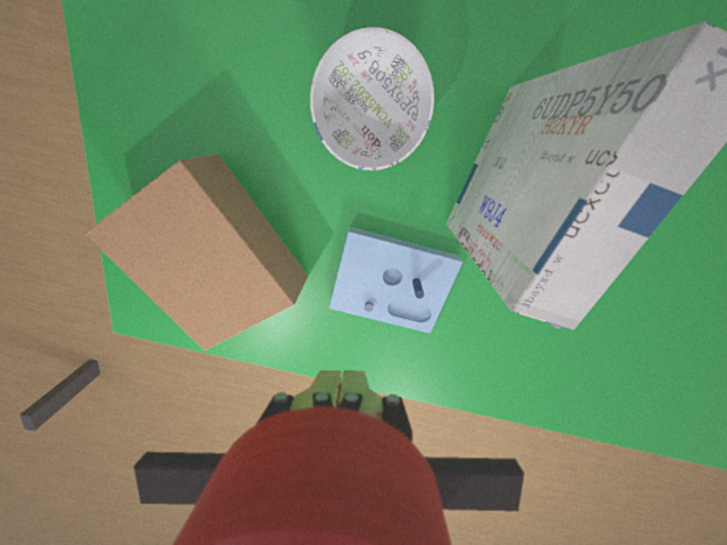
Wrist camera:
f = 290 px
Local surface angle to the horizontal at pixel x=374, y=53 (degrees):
55°
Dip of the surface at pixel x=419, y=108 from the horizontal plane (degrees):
60°
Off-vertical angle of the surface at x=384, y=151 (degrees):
35°
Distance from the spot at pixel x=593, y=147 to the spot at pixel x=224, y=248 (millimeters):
258 millimetres
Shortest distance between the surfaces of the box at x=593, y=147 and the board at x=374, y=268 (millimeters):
28 millimetres
